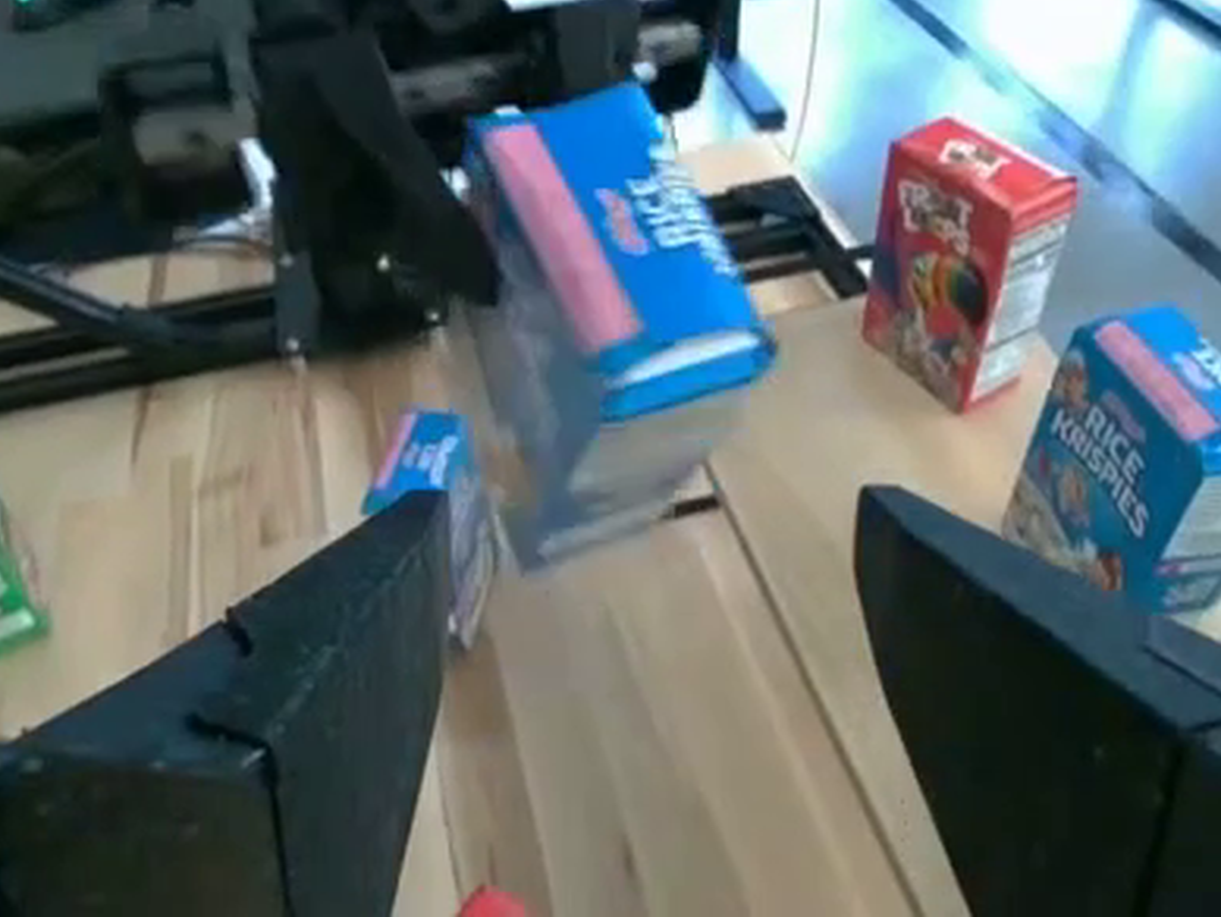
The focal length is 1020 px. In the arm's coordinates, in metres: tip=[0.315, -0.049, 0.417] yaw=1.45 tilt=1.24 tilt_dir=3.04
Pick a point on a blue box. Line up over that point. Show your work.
Blue box: at (1166, 463)
Going straight down, the gripper lands: below the picture
Offset right in the picture: about 0.174 m
Offset up in the picture: about 0.159 m
Picture right, in the arm's axes = (cos(yaw), sin(yaw)) = (cos(1.45), sin(1.45)) = (0.121, 0.993)
Picture up, in the arm's axes = (-sin(yaw), cos(yaw)) = (-0.993, 0.121)
Move = offset right * picture right + offset up * picture up = 0.174 * (0.121, 0.993) + 0.159 * (-0.993, 0.121) = (-0.137, 0.192) m
Goal = tip + move = (0.315, -0.049) + (-0.137, 0.192) = (0.178, 0.143) m
Distance to move = sqrt((-0.137)^2 + 0.192^2) = 0.236 m
Lined up before the move (within 0.02 m)? 0.236 >= 0.02, so no
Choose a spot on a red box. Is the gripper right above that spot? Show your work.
Red box: at (977, 205)
Going straight down, the gripper lands: below the picture
Offset right in the picture: about 0.156 m
Offset up in the picture: about 0.307 m
Picture right, in the arm's axes = (cos(yaw), sin(yaw)) = (cos(1.45), sin(1.45)) = (0.121, 0.993)
Picture up, in the arm's axes = (-sin(yaw), cos(yaw)) = (-0.993, 0.121)
Move = offset right * picture right + offset up * picture up = 0.156 * (0.121, 0.993) + 0.307 * (-0.993, 0.121) = (-0.286, 0.192) m
Goal = tip + move = (0.315, -0.049) + (-0.286, 0.192) = (0.029, 0.143) m
Distance to move = sqrt((-0.286)^2 + 0.192^2) = 0.344 m
Lined up (within 0.02 m)? 0.344 >= 0.02, so no
